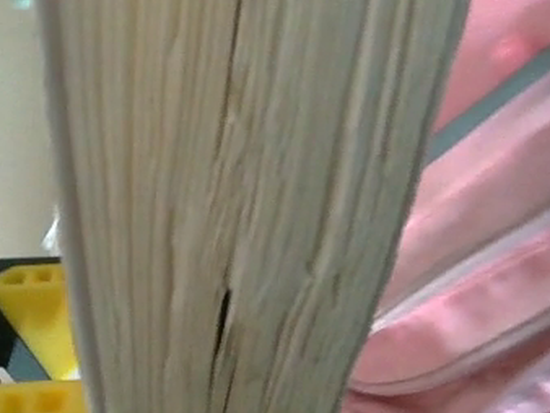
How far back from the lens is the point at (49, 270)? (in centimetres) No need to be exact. 26 centimetres
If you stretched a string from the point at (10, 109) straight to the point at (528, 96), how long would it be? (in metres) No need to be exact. 0.67 metres
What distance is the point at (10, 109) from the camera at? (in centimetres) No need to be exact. 77 centimetres
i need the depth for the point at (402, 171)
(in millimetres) 59 millimetres
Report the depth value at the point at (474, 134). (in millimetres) 269 millimetres
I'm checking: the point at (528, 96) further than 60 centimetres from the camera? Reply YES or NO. NO
